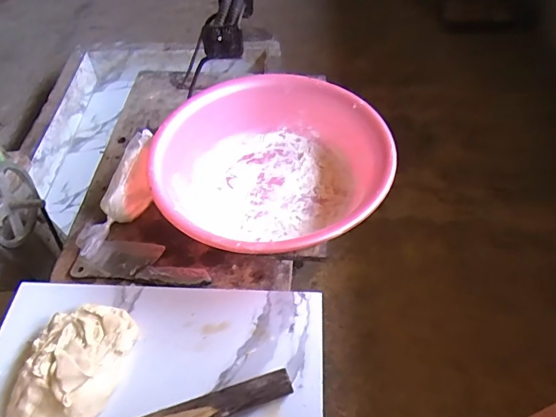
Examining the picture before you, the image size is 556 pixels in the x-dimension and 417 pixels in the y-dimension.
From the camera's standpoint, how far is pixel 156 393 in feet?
1.98

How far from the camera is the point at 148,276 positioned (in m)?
0.71

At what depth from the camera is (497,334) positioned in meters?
1.55

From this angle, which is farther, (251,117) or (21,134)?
(21,134)

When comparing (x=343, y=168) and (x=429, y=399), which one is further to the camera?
(x=429, y=399)

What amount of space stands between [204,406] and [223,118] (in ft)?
1.88

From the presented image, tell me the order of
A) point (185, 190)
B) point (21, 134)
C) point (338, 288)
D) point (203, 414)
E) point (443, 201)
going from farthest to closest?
point (21, 134)
point (443, 201)
point (338, 288)
point (185, 190)
point (203, 414)

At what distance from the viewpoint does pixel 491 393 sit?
4.608ft

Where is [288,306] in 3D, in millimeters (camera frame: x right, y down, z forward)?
(16, 153, 674)

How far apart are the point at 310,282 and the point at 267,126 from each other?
0.88 meters

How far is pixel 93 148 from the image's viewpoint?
7.225ft

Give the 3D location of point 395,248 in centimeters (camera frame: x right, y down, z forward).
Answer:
(47.1, 16.0, 171.7)

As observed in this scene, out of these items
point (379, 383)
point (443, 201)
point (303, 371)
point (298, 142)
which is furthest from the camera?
point (443, 201)

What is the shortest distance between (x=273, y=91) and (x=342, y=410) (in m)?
1.03

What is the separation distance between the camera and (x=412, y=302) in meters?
1.61

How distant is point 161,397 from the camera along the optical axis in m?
0.60

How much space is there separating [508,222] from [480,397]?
768 mm

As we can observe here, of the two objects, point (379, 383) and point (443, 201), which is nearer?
point (379, 383)

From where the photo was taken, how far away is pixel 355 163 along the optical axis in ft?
2.72

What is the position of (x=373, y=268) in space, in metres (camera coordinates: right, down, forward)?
(0.371, 0.232, 1.671)

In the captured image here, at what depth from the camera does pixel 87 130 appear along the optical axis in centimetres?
228.6

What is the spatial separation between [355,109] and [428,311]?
3.362 ft

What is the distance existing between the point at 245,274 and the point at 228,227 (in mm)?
100
